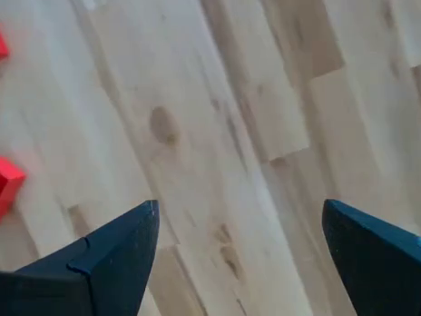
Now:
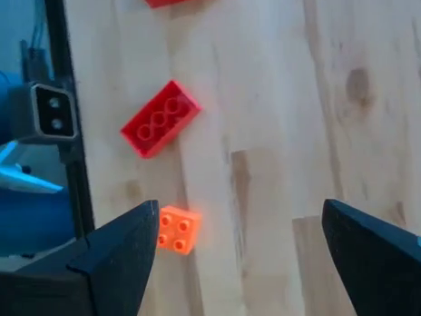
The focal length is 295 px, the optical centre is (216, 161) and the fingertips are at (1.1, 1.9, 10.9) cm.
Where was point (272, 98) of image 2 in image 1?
[88, 151]
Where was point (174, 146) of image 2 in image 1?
[14, 212]
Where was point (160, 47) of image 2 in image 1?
out of view
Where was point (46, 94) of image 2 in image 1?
out of view
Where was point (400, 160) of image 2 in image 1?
[214, 185]
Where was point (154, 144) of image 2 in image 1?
out of view
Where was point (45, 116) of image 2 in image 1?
out of view
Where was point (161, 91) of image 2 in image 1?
out of view
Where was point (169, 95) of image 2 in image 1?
out of view
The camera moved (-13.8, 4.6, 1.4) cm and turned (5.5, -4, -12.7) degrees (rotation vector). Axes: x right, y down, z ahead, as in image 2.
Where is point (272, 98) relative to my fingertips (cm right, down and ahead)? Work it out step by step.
Match in image 1: (88, 151)
Lens distortion: small
With the camera's turn undone = (88, 151) rotated by (-5.5, 4, 12.7) degrees = (114, 154)
Shift in x = 114 - 272 = -158 px
Pixels from centre = 114 - 216 = -102 px
Depth = (focal length * move right - pixels from centre * move ahead) / shift = (295 * (-13.8) - (-102) * 1.4) / (-158) = (-4071 - (-142.8)) / (-158) = -3928.2 / (-158) = 24.9 cm
Right of the camera = (x - centre x) * depth / focal length = (272 - 216) * 24.9 / 295 = 4.7 cm
Down from the camera = (y - centre y) * depth / focal length = (98 - 161) * 24.9 / 295 = -5.3 cm
Offset = (right, down, depth) - fingertips = (4.7, -5.3, 24.9) - (1.1, 1.9, 10.9) = (3.6, -7.2, 14.0) cm
Is that point where the fingertips would close? no
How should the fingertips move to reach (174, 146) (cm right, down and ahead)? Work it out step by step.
Match in image 1: (14, 212)
Lens distortion: small
With the camera's turn undone = (14, 212) rotated by (-5.5, 4, 12.7) degrees = (31, 196)
Shift in x = 31 - 174 = -143 px
Pixels from centre = 31 - 216 = -185 px
Depth = (focal length * move right - pixels from centre * move ahead) / shift = (295 * (-13.8) - (-185) * 1.4) / (-143) = (-4071 - (-259)) / (-143) = -3812 / (-143) = 26.7 cm
Right of the camera = (x - centre x) * depth / focal length = (174 - 216) * 26.7 / 295 = -3.8 cm
Down from the camera = (y - centre y) * depth / focal length = (146 - 161) * 26.7 / 295 = -1.4 cm
Offset = (right, down, depth) - fingertips = (-3.8, -1.4, 26.7) - (1.1, 1.9, 10.9) = (-4.9, -3.3, 15.8) cm
Is that point where the fingertips would close? no
